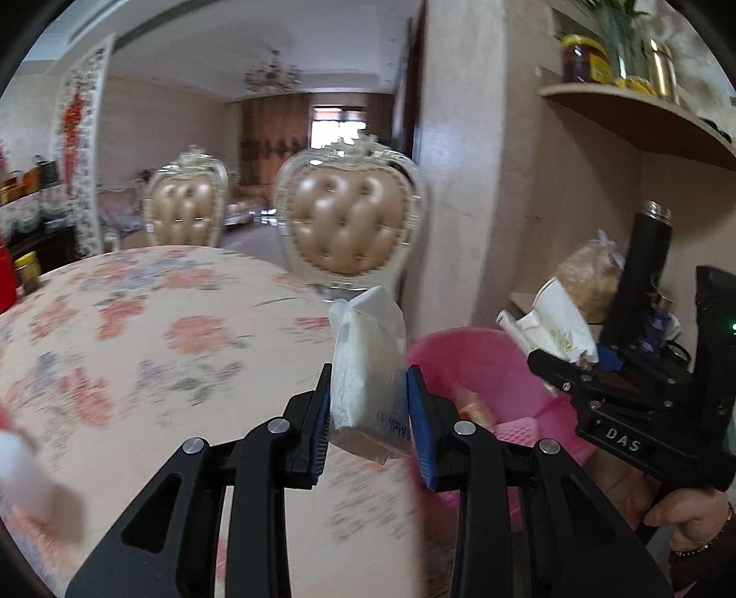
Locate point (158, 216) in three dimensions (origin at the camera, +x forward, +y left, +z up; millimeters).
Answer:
(1046, 1036, 426)

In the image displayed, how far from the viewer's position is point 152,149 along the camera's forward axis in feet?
8.346

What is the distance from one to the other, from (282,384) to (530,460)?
0.245 metres

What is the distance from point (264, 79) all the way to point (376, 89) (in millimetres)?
1815

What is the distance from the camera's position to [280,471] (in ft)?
0.208

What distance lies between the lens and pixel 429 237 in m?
0.934

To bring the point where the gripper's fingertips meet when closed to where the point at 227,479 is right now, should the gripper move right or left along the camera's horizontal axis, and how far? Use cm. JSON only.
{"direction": "left", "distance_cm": 4.0}

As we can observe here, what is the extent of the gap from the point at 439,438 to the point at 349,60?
449.2cm

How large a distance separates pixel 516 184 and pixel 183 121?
4874 millimetres

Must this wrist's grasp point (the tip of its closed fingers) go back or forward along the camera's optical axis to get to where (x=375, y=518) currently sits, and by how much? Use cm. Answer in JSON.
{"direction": "forward", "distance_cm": 2.1}

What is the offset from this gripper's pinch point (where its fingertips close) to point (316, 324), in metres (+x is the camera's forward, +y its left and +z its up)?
(0.245, 0.073, 0.008)

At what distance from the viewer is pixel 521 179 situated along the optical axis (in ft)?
1.256

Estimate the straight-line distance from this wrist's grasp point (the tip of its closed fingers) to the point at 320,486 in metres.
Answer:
0.110

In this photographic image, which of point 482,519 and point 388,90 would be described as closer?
point 482,519

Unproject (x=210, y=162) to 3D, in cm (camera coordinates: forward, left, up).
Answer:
(102.4, 72.7, 64.2)

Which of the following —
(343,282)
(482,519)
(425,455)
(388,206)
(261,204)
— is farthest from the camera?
(261,204)

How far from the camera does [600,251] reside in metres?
0.339

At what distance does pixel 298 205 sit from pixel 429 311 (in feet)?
1.910

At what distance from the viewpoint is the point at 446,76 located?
2.204 feet

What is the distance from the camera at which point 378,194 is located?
91.2cm

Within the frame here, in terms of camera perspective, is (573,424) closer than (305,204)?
Yes

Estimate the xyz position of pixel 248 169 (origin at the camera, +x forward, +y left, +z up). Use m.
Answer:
(4.821, 2.446, 2.688)

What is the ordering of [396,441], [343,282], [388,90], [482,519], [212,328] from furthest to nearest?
[388,90]
[343,282]
[212,328]
[396,441]
[482,519]

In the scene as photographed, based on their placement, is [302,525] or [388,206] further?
[388,206]

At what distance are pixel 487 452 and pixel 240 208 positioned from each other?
456.1 cm

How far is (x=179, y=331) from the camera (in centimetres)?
32.6

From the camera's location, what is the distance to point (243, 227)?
3913 mm
